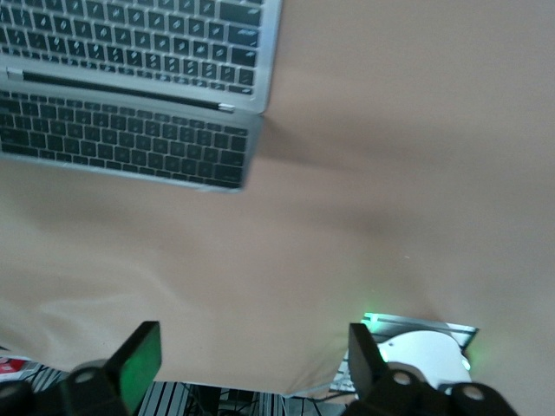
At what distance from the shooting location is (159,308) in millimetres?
541

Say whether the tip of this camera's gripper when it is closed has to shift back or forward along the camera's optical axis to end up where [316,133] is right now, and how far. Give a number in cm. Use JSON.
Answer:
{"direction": "forward", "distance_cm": 21.9}

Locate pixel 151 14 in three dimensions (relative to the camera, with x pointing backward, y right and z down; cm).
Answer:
(-31.3, -12.1, -18.4)

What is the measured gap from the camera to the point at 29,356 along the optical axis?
616 mm

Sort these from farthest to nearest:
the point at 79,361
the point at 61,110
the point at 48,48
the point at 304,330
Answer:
the point at 79,361, the point at 304,330, the point at 61,110, the point at 48,48

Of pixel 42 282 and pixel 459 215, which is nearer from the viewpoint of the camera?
pixel 459 215

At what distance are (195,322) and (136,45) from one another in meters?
0.42

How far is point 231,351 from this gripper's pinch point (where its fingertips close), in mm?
482

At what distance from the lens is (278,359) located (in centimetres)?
60.8

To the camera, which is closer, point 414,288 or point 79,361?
point 414,288

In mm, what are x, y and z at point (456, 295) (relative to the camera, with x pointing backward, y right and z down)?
(-515, 274, 134)

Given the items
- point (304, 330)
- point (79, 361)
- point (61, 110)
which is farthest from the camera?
point (79, 361)

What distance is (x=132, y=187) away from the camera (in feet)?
1.40

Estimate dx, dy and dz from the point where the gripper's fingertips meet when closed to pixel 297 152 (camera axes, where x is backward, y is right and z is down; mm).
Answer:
(-232, 31, -127)

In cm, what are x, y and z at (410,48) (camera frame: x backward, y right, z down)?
(-33.4, 13.1, -16.1)

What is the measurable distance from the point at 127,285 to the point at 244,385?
313 mm

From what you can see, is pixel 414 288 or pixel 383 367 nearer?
pixel 383 367

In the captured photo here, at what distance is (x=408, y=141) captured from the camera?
15.16 inches

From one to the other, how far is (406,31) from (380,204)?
19.9 centimetres

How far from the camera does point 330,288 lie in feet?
1.68

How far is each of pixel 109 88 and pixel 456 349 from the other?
2.054ft

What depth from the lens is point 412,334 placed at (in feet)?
1.78

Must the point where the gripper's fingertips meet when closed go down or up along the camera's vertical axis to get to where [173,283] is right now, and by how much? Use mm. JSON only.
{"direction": "down", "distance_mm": 54}

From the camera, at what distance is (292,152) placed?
396 millimetres

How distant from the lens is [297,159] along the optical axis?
400 mm

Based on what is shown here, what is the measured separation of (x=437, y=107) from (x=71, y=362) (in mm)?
740

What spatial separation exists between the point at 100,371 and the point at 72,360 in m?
0.65
